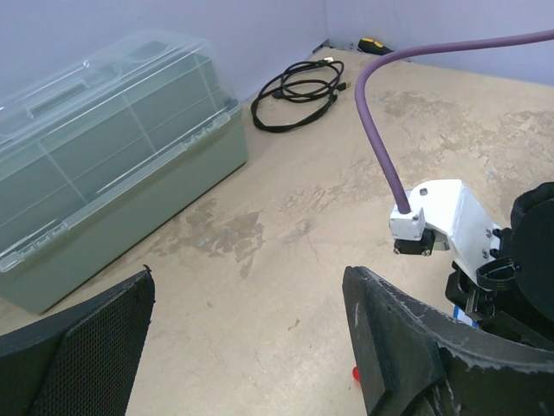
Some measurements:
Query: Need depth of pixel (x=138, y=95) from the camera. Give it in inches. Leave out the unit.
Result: 18.3
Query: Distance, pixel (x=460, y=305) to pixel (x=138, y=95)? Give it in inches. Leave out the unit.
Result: 16.6
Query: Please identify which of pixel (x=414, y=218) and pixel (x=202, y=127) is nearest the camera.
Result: pixel (x=414, y=218)
